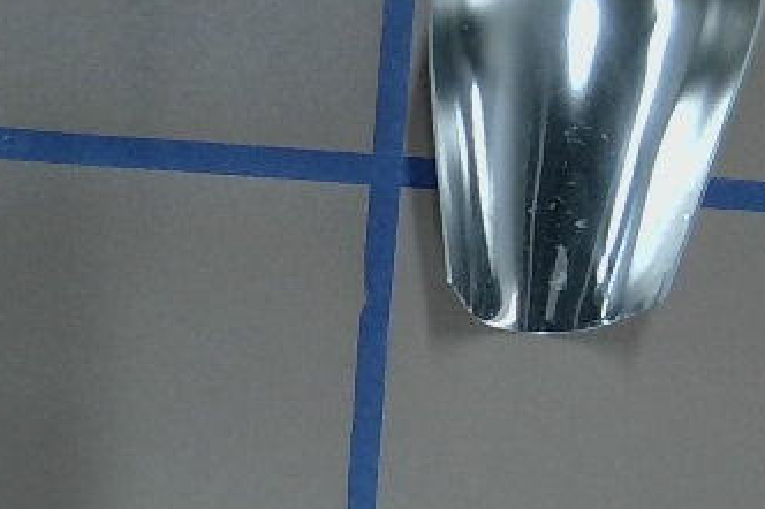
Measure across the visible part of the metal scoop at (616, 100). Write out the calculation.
Physical size ≈ 9.0 cm
Opposite edges: (432, 100), (736, 100)
Size in the image = 736 − 432 = 304 px
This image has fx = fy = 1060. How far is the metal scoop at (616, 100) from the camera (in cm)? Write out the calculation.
Distance from the camera = focal length × physical size / size in the image = 1060 × 9.0 / 304 = 31.4 cm
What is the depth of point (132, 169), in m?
0.344
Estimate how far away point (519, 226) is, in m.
0.330
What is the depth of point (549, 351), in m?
0.353
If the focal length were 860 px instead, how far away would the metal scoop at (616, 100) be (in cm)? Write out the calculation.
Distance from the camera = focal length × physical size / size in the image = 860 × 9.0 / 304 = 25.5 cm
